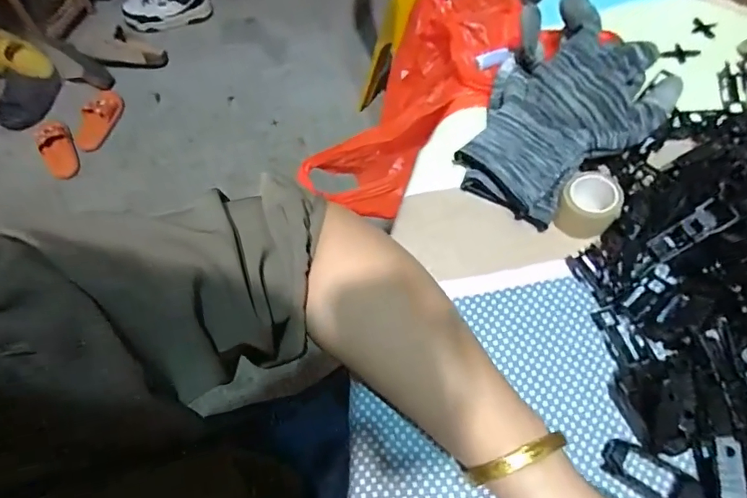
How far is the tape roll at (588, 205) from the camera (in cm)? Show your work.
Edge pixels: (557, 205), (622, 205)
Physical size ~ 4.4 cm
Size in pixels = 622 - 557 = 65 px
Focal length ~ 470 px
Depth = focal length * physical size / size in pixels = 470 * 4.4 / 65 = 31.8 cm
